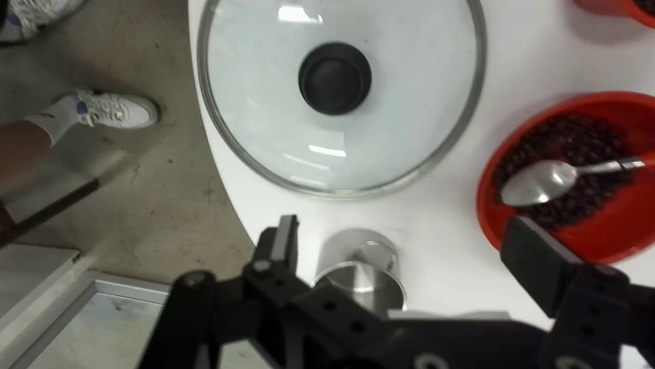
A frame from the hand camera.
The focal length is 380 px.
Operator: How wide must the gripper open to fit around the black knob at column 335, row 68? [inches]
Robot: 2.3 inches.
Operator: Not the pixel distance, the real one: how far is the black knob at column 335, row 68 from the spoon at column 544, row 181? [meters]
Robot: 0.211 meters.
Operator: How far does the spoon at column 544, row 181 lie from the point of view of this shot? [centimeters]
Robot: 33.6 centimeters.
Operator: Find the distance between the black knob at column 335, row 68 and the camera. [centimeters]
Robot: 29.5 centimeters.
